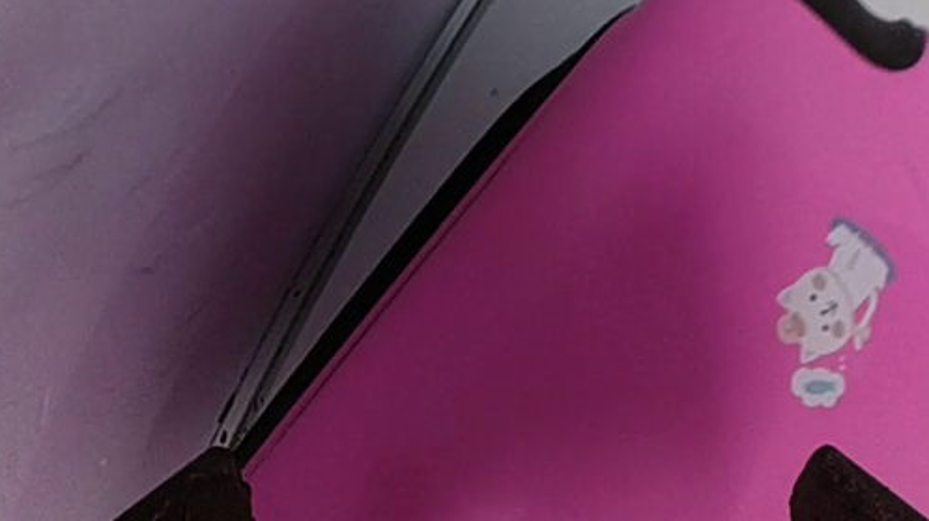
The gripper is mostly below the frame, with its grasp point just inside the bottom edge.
Q: How far ahead of your fingertips is the pink lid located at [694, 292], counting only the way the gripper faces? I need it in millimeters.
A: approximately 48 mm
Q: What's the sideways correction so the jaws line up with the pink lid located at [694, 292]? I need it in millimeters.
A: 37 mm to the right
